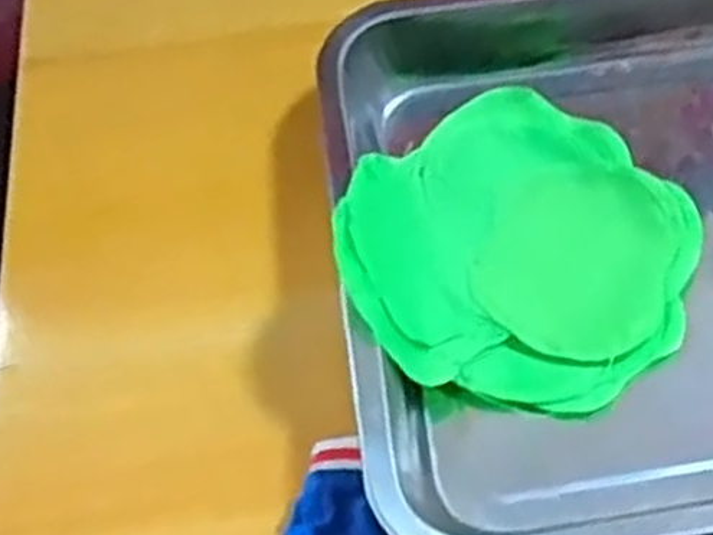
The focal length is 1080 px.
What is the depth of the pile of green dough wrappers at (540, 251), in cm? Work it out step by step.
Endpoints: (332, 247), (703, 247)
True size ≈ 14.6 cm
Size in the image = 703 - 332 = 371 px
Depth = focal length × true size / size in the image = 1080 × 14.6 / 371 = 42.5 cm
